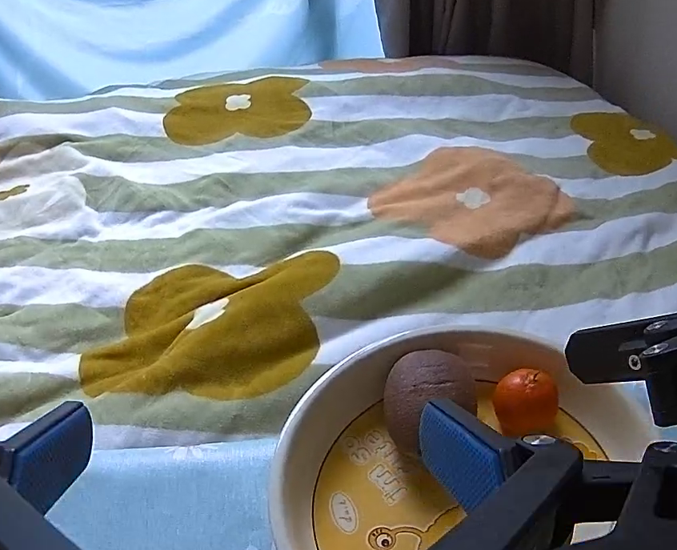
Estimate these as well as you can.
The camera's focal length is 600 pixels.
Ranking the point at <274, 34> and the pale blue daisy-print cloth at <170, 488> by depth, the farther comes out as the point at <274, 34>.
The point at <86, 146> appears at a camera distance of 934 mm.
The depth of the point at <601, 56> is 1317 mm.
